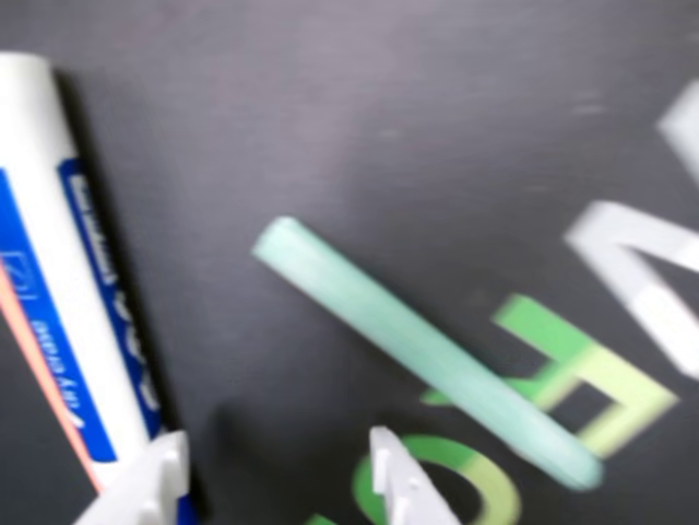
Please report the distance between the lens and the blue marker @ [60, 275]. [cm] 7.1
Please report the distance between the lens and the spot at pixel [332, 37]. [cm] 6.6
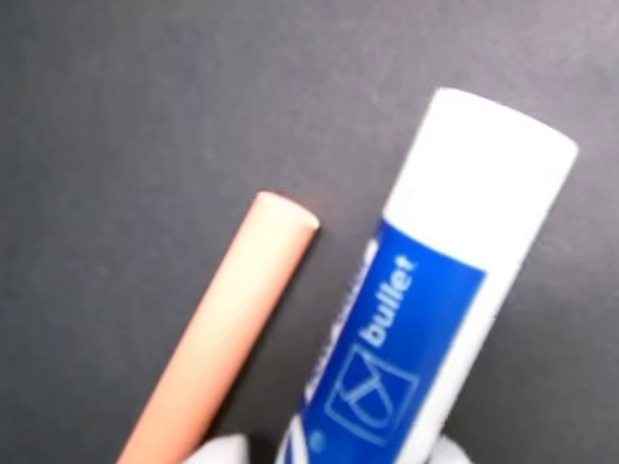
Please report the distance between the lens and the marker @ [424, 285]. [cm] 6.1
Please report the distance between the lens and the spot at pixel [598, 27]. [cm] 6.8
